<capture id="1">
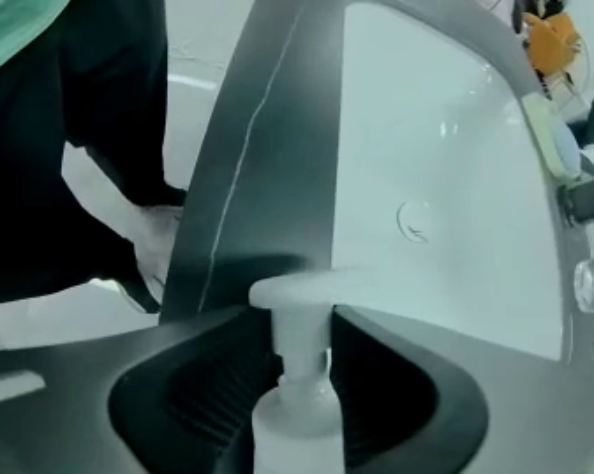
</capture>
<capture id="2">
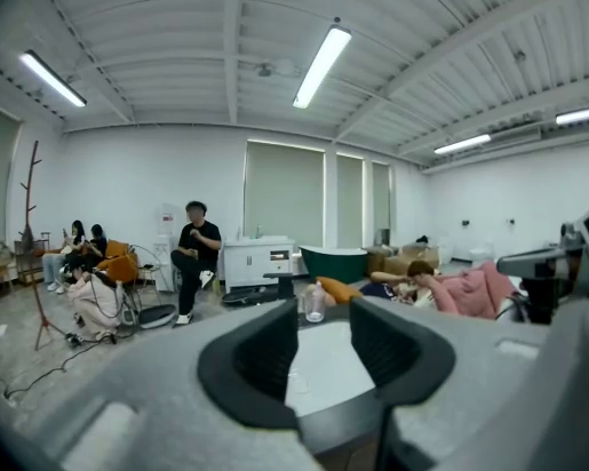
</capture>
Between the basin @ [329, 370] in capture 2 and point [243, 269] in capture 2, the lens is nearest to the basin @ [329, 370] in capture 2.
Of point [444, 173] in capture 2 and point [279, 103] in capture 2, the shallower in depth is point [279, 103] in capture 2.
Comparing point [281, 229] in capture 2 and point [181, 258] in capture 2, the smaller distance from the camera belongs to point [181, 258] in capture 2.
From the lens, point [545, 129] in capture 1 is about 9 inches away.
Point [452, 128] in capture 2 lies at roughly 74 inches from the camera.
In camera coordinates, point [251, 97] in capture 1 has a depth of 6 inches.
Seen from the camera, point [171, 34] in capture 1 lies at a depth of 38 inches.
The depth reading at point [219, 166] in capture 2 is 104 inches.
